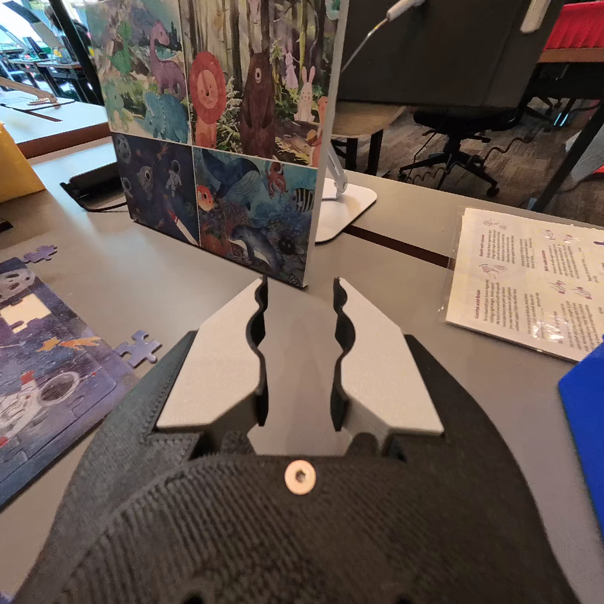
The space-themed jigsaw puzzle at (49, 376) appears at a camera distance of 8.2 inches.
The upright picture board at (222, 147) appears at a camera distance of 9.5 inches.
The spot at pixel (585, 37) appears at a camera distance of 34.2 inches.
